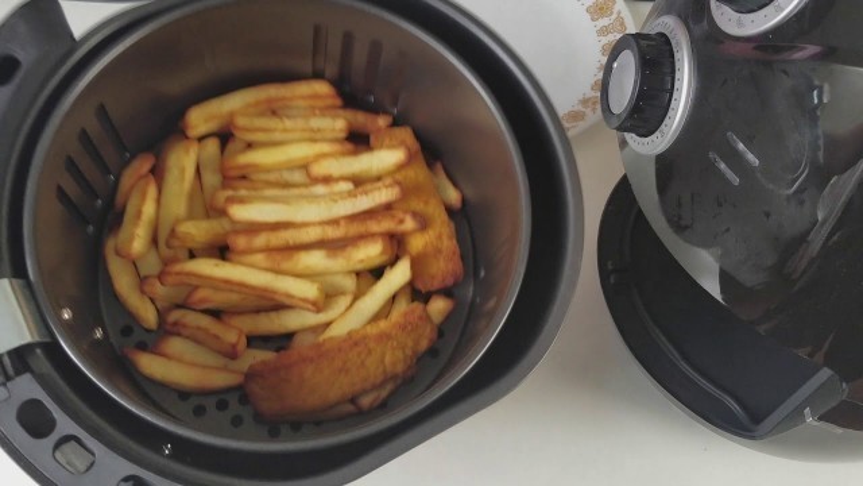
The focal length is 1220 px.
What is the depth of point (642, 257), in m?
0.578
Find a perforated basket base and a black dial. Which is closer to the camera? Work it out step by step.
Perforated basket base: at (239, 405), depth: about 57.5 cm
Black dial: at (638, 84), depth: about 48.1 cm
Compare the depths: 48.1 < 57.5
Answer: black dial
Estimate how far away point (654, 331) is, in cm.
56.5
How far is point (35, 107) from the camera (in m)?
0.511
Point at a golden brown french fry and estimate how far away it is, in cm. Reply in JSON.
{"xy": [325, 231], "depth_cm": 56.6}
